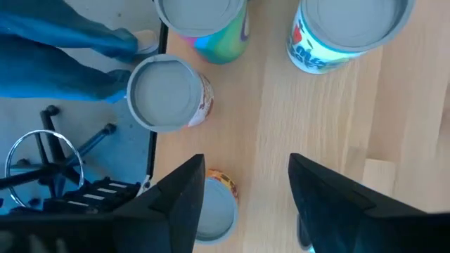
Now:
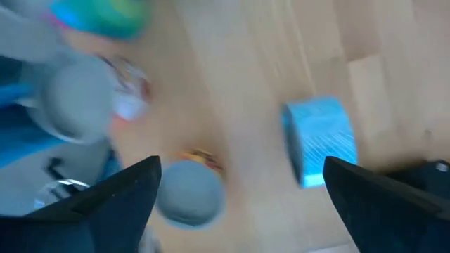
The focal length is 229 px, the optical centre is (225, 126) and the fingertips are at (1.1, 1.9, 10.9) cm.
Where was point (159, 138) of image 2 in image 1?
[198, 150]
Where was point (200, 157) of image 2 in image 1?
[227, 182]
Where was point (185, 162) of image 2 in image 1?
[216, 182]
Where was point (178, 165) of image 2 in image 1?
[208, 181]
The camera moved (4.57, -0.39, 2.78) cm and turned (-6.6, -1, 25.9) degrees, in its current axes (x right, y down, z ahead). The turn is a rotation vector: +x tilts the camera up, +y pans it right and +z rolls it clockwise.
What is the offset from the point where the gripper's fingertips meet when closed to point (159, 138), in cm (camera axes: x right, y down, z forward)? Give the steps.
Match in image 1: (198, 150)
Lens distortion: small
Corrected for the turn = (198, 150) rotated by (6.6, 1, -25.9) degrees = (209, 133)
Disparity in x = 209 - 159 = 50 px
Pixels from centre = 209 - 225 = -16 px
Depth = (focal length * move right - pixels from centre * move ahead) / disparity = (229 * 4.57 - (-16) * 2.78) / 50 = (1046.53 - (-44.48)) / 50 = 1091.01 / 50 = 21.8 cm
Right of the camera = (x - centre x) * depth / focal length = (159 - 225) * 21.8 / 229 = -6.3 cm
Down from the camera = (y - centre y) * depth / focal length = (138 - 126) * 21.8 / 229 = 1.1 cm
From the fingertips = (right, down, depth) - fingertips = (-6.3, 1.1, 21.8) - (1.1, 1.9, 10.9) = (-7.4, -0.8, 10.9) cm
Would closing now pinch that exact spot? no
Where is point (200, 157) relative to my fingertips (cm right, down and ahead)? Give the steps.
Match in image 1: (227, 182)
Lens distortion: small
Corrected for the turn = (227, 182) rotated by (6.6, 1, -25.9) degrees = (249, 148)
Disparity in x = 249 - 200 = 49 px
Pixels from centre = 249 - 225 = 24 px
Depth = (focal length * move right - pixels from centre * move ahead) / disparity = (229 * 4.57 - 24 * 2.78) / 49 = (1046.53 - 66.72) / 49 = 979.81 / 49 = 20.0 cm
Right of the camera = (x - centre x) * depth / focal length = (200 - 225) * 20.0 / 229 = -2.2 cm
Down from the camera = (y - centre y) * depth / focal length = (157 - 126) * 20.0 / 229 = 2.7 cm
From the fingertips = (right, down, depth) - fingertips = (-2.2, 2.7, 20.0) - (1.1, 1.9, 10.9) = (-3.3, 0.8, 9.1) cm
Would closing now pinch that exact spot? no
